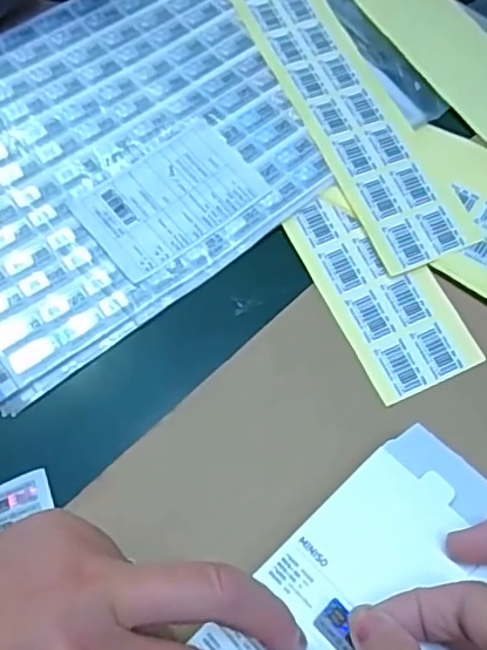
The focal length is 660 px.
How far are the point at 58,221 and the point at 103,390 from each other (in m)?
0.107

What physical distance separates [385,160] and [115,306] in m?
0.181

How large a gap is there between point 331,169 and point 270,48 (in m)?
0.104

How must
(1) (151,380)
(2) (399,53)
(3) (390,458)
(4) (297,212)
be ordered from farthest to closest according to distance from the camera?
(2) (399,53)
(4) (297,212)
(1) (151,380)
(3) (390,458)

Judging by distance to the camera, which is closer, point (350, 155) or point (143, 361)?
point (143, 361)

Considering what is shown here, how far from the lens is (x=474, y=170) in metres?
0.393

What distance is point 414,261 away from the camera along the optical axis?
0.366 m

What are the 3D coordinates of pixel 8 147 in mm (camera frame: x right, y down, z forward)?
(-140, -107, 407)

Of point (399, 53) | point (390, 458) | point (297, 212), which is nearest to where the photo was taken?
point (390, 458)

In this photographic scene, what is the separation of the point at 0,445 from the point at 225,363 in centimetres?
11.9

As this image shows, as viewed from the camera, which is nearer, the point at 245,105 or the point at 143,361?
the point at 143,361

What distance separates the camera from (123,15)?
45.5 cm

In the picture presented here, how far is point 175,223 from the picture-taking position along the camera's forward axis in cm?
38.5

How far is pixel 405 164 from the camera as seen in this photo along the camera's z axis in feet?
1.287

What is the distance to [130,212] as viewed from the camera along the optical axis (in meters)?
0.389

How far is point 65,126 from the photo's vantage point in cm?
41.7

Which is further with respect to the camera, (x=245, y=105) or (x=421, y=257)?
(x=245, y=105)

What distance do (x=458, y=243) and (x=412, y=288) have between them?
0.038 meters

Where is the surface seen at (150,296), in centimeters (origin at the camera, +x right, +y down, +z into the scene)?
(-5.0, -1.6, 36.5)

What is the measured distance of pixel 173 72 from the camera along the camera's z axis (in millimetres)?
436

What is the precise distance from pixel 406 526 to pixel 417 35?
0.333 meters

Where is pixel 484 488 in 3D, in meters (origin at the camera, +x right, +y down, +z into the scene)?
(0.108, 0.073, 0.288)

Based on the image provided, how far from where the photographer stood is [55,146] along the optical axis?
0.410m
